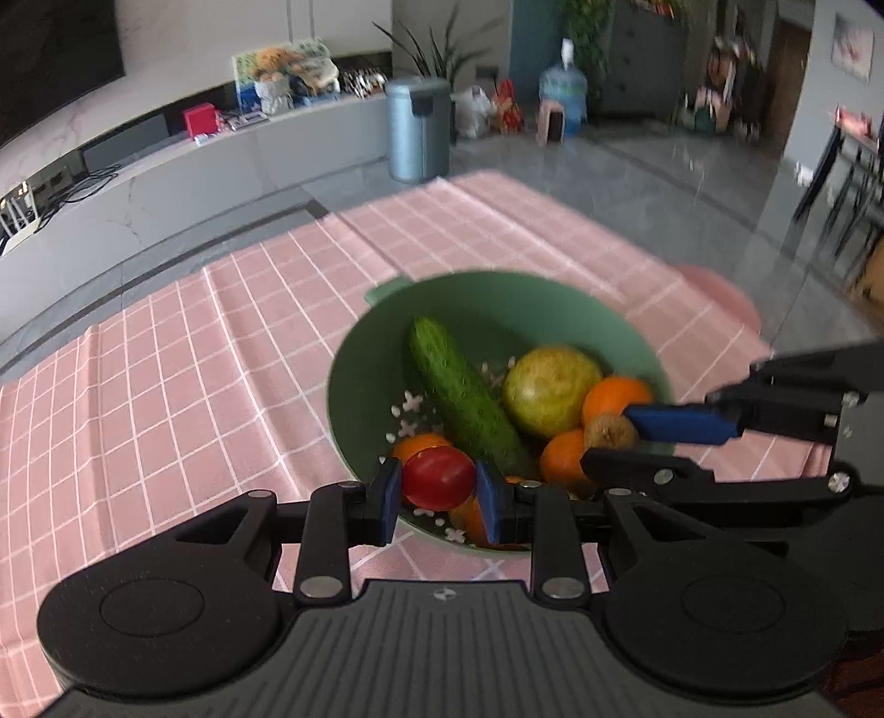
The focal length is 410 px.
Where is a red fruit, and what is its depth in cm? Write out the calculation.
Pixel: (440, 474)
Edge pixels: (438, 446), (438, 511)
Apparent size = 511 - 446 = 65 px
Physical size: about 2.2 cm
Depth = focal length * physical size / apparent size = 410 * 2.2 / 65 = 13.9 cm
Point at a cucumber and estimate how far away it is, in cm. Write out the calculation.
Pixel: (480, 429)
Edge pixels: (443, 419), (488, 388)
Apparent size = sqrt((488 - 443)^2 + (419 - 388)^2) = 55 px
Physical size: about 3.3 cm
Depth = focal length * physical size / apparent size = 410 * 3.3 / 55 = 24.6 cm
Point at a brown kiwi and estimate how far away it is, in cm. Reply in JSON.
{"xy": [609, 429], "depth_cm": 16.1}
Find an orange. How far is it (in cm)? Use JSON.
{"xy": [612, 395], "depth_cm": 21.1}
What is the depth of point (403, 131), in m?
1.310
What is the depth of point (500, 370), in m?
0.309
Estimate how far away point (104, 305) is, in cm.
102.9
